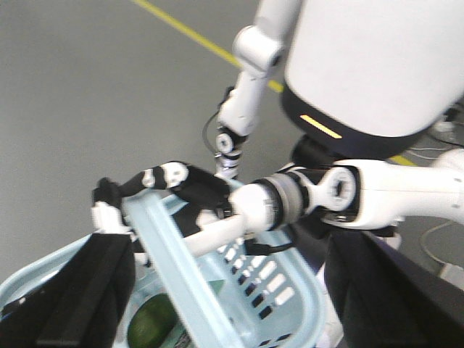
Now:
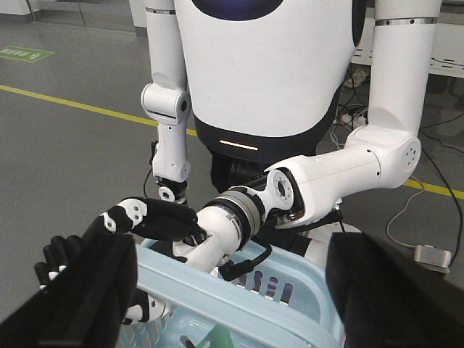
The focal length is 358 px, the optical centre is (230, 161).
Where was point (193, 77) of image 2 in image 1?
[301, 39]
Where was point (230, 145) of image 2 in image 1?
[309, 123]
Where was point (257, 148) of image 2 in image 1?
[337, 137]
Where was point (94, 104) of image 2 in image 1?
[174, 14]
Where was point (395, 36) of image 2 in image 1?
out of view
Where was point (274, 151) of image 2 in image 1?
[354, 146]
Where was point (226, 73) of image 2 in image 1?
[341, 49]
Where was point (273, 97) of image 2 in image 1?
[382, 92]
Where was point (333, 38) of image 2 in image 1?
out of view
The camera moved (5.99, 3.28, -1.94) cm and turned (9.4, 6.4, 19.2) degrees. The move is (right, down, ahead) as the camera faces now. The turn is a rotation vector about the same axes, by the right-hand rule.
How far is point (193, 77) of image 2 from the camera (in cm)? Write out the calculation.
Match in image 1: (301, 39)
Lens distortion: small
Without the rotation = (301, 39) rotated by (-9.4, -6.4, -19.2) degrees = (227, 93)
Shift in x = 227 − 193 = 34 px
Pixels from centre = 227 − 230 = -3 px
Depth = (focal length × move right − pixels from centre × move ahead) ÷ shift = (358 × 5.99 − (-3) × (-1.94)) ÷ 34 = (2144.42 − 5.82) ÷ 34 = 2138.6 ÷ 34 = 62.9 cm
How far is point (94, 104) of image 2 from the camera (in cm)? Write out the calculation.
Match in image 1: (174, 14)
Lens distortion: small
Without the rotation = (174, 14) rotated by (-9.4, -6.4, -19.2) degrees = (101, 107)
Shift in x = 101 − 94 = 7 px, too small to triangulate
Depth ≈ 292.6 cm
